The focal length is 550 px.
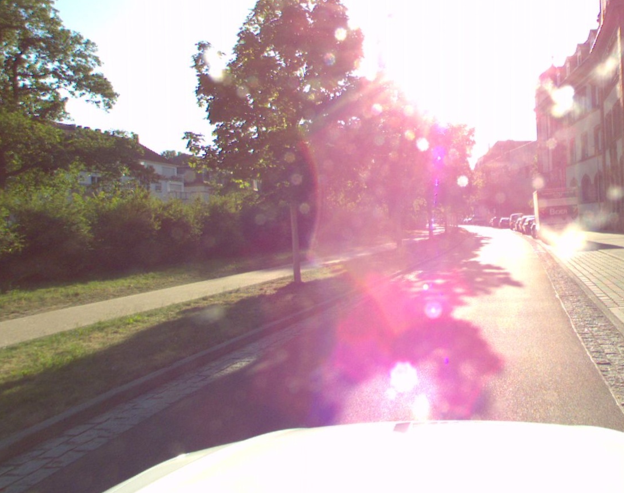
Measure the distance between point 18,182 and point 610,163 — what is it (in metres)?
51.6

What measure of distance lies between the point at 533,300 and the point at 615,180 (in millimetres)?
34062

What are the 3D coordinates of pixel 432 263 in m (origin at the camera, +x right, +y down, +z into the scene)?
(4.60, 0.65, 20.15)

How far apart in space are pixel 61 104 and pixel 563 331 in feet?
169

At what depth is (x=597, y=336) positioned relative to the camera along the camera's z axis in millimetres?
6447

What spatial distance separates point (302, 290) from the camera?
12.4m

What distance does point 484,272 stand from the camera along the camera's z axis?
1463 centimetres

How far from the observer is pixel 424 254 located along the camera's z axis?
23.4 meters

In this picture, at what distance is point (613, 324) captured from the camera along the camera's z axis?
6965mm

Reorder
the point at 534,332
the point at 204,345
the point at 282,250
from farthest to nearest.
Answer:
1. the point at 282,250
2. the point at 204,345
3. the point at 534,332

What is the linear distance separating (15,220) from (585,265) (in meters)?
15.1

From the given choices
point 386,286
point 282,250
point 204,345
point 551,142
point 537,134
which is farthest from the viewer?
point 537,134

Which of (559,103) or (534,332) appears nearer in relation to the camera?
(534,332)

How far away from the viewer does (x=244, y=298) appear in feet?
37.5

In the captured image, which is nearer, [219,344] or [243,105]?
[219,344]

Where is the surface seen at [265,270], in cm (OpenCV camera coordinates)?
(-127, 71, 1817)

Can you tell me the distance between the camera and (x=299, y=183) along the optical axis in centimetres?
1073

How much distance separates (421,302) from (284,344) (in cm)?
357

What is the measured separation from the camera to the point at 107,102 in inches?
1786

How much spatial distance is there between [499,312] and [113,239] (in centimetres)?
1263

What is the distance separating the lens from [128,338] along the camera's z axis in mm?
8220

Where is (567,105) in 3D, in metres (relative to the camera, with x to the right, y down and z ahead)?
(27.13, -14.69, 53.65)

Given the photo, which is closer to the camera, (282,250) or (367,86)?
(367,86)
